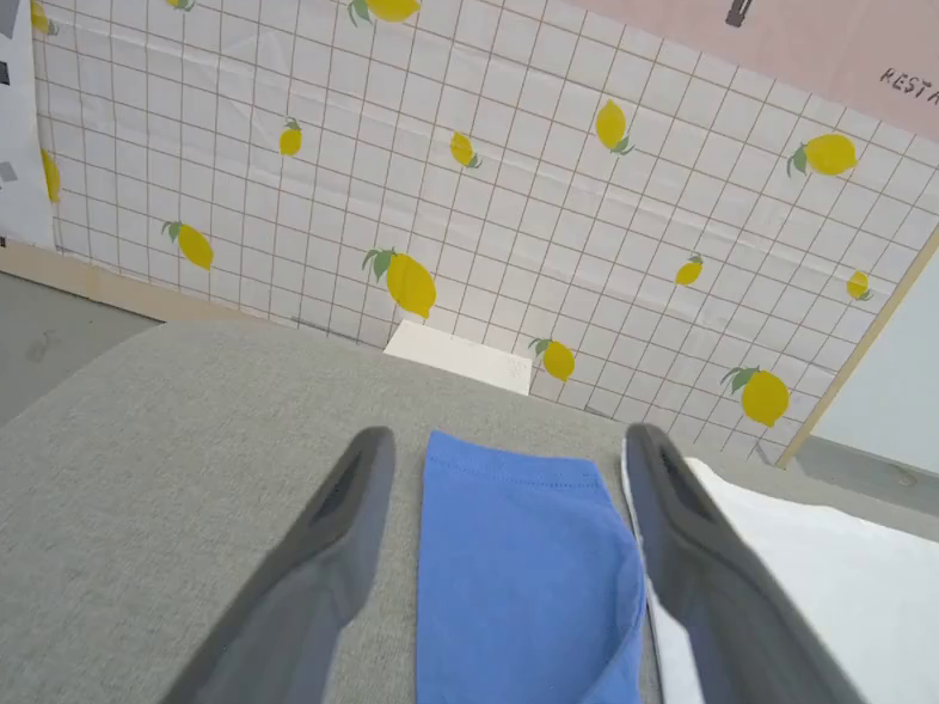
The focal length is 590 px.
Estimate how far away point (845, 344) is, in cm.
88.5
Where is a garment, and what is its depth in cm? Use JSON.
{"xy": [532, 594], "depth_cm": 27.2}
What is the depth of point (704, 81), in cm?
73.2
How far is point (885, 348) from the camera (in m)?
1.067
